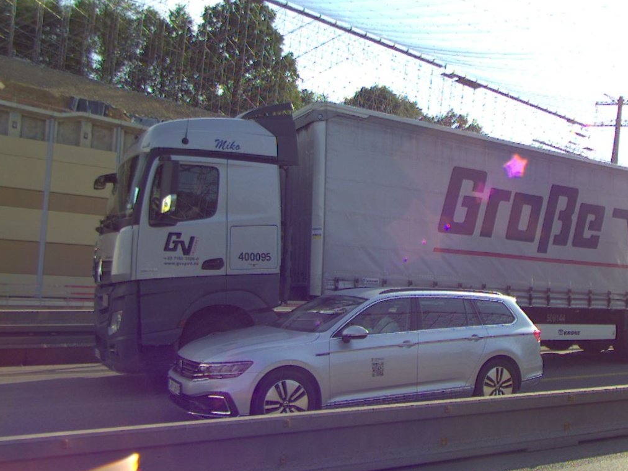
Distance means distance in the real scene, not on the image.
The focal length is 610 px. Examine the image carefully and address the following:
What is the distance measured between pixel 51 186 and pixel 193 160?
4440 cm

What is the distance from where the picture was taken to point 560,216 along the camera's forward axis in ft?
37.9

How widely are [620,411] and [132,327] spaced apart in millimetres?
5938

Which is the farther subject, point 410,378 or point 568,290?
point 568,290

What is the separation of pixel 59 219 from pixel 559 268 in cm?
4426

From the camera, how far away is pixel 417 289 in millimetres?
7022

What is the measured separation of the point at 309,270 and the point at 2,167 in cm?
4495

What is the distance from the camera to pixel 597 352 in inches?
520

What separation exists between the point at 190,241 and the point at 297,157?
2.23 meters

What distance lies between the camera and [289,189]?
982 cm

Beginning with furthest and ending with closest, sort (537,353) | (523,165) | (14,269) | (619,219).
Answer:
(14,269)
(619,219)
(523,165)
(537,353)

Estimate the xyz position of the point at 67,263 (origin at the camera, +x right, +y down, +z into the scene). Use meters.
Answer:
(-18.76, 2.12, 48.18)

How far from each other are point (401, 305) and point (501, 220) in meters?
4.44

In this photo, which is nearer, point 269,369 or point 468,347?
point 269,369

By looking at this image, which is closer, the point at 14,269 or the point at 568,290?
the point at 568,290

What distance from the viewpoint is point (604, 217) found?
12.2 m

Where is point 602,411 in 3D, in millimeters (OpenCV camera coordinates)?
(2988, 1745, 6004)

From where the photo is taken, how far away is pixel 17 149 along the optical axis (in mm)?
48190

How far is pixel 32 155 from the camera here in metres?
48.6

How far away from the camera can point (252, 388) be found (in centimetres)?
581

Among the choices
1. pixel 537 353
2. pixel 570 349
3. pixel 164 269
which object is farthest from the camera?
pixel 570 349

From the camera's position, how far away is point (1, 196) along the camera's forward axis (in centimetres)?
4696

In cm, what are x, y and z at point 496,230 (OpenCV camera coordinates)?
(328, -8, 1075)
